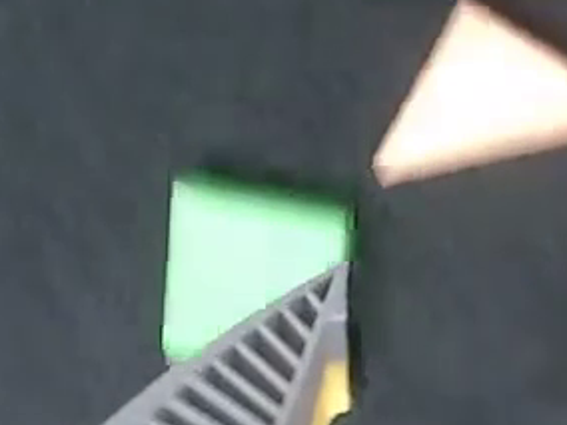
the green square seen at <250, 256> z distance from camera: 17.8 cm
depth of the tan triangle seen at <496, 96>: 16.5 cm
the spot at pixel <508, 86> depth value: 16.4 cm
